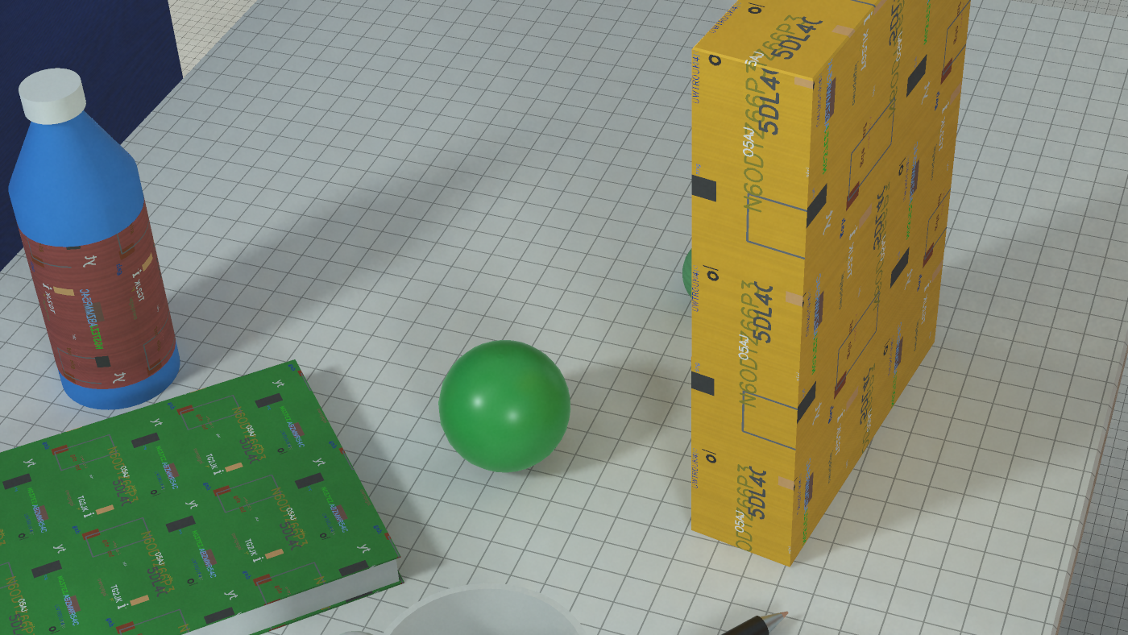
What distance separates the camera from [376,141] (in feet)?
4.033

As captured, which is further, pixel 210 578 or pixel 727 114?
pixel 210 578

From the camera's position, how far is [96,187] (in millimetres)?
965

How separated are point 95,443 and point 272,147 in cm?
29.3

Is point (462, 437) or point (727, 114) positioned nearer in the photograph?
point (727, 114)

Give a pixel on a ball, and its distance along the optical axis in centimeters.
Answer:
(504, 406), 95.3 centimeters

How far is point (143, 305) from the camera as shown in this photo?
3.337ft

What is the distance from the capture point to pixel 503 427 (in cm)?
95.4

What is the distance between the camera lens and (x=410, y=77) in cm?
128.4

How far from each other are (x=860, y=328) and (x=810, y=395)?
0.058 metres

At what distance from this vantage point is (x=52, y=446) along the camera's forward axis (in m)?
0.998

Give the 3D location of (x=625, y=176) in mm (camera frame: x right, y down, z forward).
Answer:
(38, -86, 1190)

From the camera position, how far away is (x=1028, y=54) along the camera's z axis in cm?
127.5

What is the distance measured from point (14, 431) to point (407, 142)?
32.1 cm

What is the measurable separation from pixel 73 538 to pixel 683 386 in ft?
1.063

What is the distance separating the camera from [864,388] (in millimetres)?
961

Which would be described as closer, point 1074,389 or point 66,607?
point 66,607

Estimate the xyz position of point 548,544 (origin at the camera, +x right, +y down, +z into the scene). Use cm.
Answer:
(-0.8, 11.1, 95.7)
